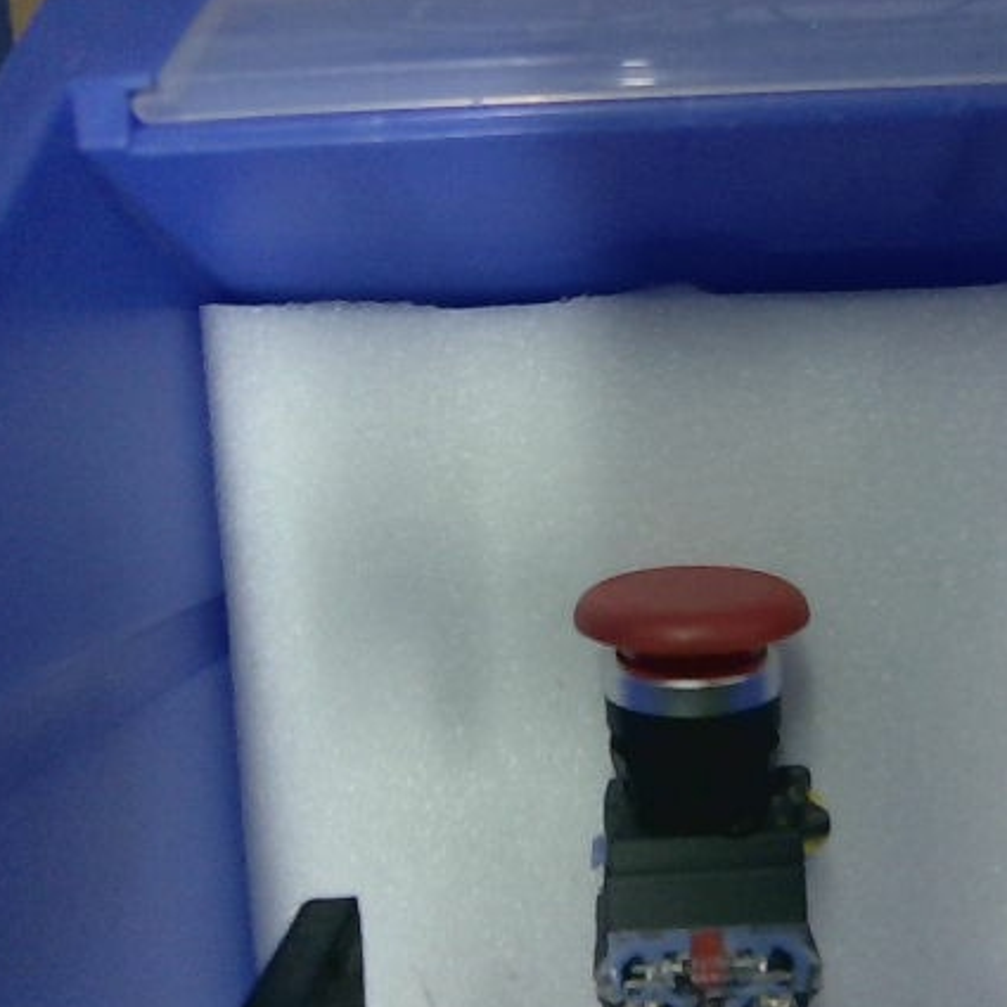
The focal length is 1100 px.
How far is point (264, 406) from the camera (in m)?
0.197
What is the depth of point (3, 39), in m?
0.220
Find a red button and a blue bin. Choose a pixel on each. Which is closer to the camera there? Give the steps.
Red button: at (702, 614), depth: about 17.1 cm
Blue bin: at (55, 894), depth: about 14.8 cm
Comparison: 14.8 < 17.1
Closer: blue bin
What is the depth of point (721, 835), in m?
0.177
